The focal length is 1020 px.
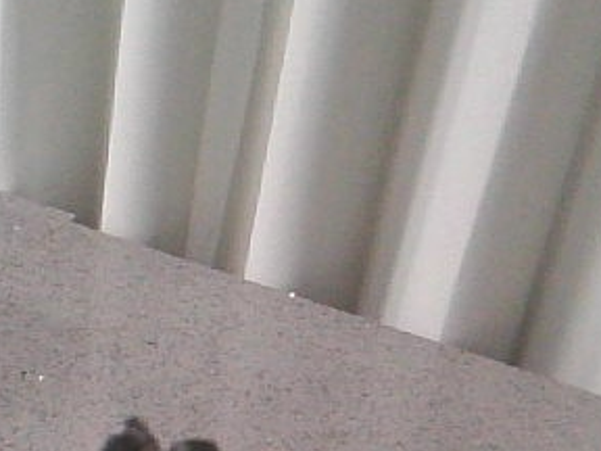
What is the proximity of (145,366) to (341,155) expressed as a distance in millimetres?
196

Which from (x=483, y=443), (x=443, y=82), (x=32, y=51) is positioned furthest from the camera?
(x=32, y=51)

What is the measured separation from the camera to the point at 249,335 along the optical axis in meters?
0.682

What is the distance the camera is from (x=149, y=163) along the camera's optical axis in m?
0.743

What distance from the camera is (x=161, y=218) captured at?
2.511 ft

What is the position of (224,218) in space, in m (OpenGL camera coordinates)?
(-0.058, 0.006, -0.775)

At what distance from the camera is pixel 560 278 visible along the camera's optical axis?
0.717 metres

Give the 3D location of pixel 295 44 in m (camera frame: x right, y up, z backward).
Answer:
(-0.004, 0.118, -0.671)

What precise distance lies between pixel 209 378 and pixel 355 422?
9.2cm

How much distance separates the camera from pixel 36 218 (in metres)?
0.779

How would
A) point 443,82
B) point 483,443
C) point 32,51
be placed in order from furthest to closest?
point 32,51 > point 443,82 > point 483,443

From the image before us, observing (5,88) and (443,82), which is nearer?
(443,82)

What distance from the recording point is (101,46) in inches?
29.51

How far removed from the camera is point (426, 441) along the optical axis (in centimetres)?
61.4

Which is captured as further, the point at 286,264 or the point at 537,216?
the point at 286,264

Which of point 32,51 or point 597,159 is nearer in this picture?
point 597,159

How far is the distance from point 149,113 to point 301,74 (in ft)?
0.397

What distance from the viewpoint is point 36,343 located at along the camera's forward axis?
62.8cm

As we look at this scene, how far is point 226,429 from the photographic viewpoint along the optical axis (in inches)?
23.20

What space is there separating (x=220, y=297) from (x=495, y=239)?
18.9cm

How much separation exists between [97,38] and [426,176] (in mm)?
261

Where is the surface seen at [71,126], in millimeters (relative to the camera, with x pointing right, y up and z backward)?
(-176, 77, -776)

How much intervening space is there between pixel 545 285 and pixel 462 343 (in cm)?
6.8
